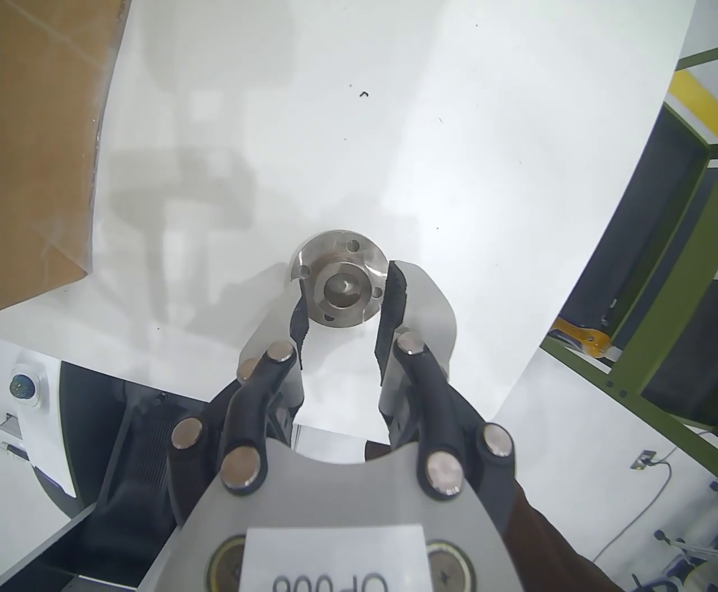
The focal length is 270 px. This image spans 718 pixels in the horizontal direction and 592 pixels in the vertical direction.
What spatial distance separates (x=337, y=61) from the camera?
0.409 ft

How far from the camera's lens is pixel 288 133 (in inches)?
5.29

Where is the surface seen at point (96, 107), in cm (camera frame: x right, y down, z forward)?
(-12.5, -9.1, 12.5)

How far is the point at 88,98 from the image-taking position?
120 millimetres

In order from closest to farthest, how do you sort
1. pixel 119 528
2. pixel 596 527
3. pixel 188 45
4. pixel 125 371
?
pixel 188 45 → pixel 125 371 → pixel 119 528 → pixel 596 527

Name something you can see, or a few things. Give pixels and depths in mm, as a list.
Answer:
- round metal flange (339, 263): 137 mm

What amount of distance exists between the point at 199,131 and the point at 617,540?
2590 mm

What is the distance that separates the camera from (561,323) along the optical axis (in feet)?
2.292

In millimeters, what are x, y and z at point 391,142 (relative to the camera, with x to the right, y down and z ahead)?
(23, -77, 138)

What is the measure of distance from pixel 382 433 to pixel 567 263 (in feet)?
0.567

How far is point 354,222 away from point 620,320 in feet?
3.268

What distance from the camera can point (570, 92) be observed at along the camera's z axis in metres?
0.132

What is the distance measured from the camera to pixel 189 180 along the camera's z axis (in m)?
0.139

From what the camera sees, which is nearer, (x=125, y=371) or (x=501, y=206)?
(x=501, y=206)

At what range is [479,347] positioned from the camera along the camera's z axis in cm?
18.0

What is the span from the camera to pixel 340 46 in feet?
0.403

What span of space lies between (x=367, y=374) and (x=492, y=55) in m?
0.196

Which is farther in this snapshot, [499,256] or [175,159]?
[499,256]
